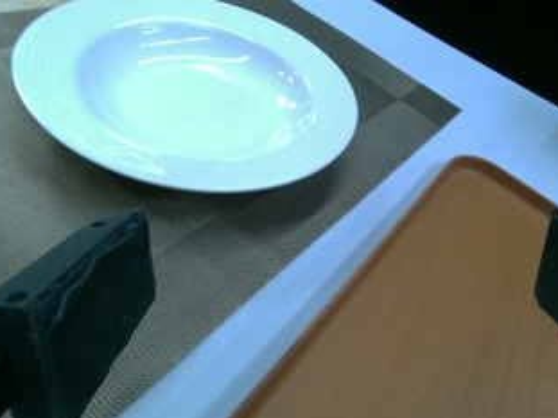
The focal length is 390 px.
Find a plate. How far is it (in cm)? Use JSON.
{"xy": [180, 88], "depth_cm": 28.7}
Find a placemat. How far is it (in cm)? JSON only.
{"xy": [13, 192], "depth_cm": 20.4}
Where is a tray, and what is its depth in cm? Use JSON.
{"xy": [433, 350], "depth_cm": 20.7}
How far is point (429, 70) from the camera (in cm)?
43.7
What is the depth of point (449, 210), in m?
0.28
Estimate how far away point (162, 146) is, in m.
0.24
